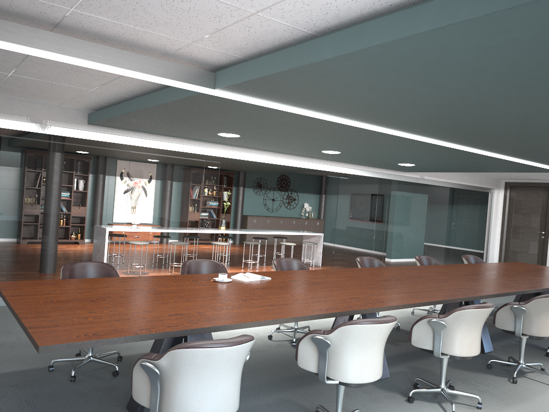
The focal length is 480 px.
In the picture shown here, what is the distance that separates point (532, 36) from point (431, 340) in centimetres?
217

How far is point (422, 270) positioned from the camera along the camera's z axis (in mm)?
5184

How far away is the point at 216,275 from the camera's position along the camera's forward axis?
383 cm

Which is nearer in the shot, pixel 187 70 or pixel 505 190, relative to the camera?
pixel 187 70

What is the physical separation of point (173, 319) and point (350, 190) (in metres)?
6.05

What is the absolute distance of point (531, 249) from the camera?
10371 millimetres

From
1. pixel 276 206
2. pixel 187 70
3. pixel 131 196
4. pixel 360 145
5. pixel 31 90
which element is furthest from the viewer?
pixel 276 206

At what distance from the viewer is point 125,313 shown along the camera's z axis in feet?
8.12

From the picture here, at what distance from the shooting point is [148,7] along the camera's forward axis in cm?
219

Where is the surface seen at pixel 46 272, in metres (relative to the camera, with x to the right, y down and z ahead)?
(-2.55, 0.75, 5.31)

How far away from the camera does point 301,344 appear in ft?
8.93

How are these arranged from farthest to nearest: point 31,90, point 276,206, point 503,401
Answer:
point 276,206 > point 31,90 > point 503,401

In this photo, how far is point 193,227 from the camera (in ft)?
20.9

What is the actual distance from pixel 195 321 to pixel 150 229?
379cm

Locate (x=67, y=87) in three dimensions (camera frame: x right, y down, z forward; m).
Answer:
(-1.82, -1.04, 4.19)

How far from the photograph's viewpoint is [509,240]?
10774 mm

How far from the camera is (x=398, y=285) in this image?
158 inches

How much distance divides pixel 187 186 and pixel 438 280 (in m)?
3.39

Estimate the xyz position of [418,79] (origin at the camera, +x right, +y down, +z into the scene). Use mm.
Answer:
(745, -656, 2459)

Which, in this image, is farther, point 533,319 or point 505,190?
point 505,190

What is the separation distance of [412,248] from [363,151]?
13.1ft

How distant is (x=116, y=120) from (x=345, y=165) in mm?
4116

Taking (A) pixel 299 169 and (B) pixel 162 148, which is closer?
(B) pixel 162 148
